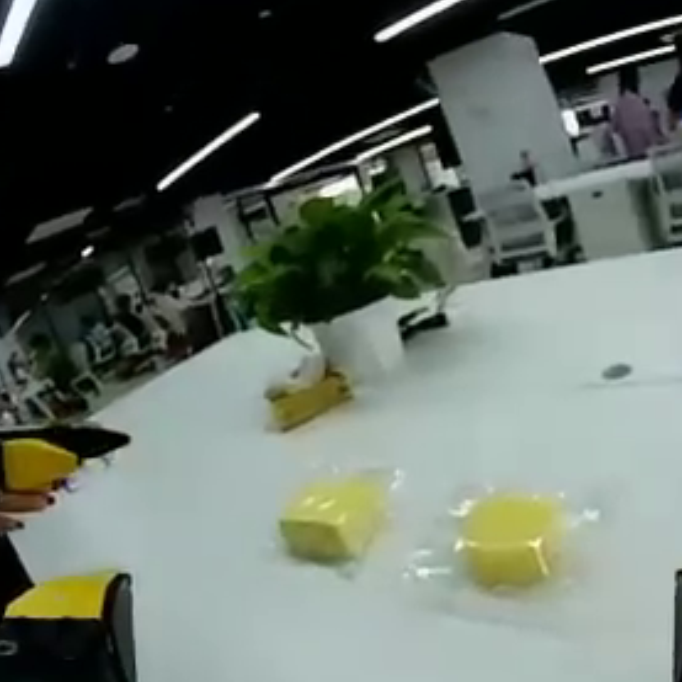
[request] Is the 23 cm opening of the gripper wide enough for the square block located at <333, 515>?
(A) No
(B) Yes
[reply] B
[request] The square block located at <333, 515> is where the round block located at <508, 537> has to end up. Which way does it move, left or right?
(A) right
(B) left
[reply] B
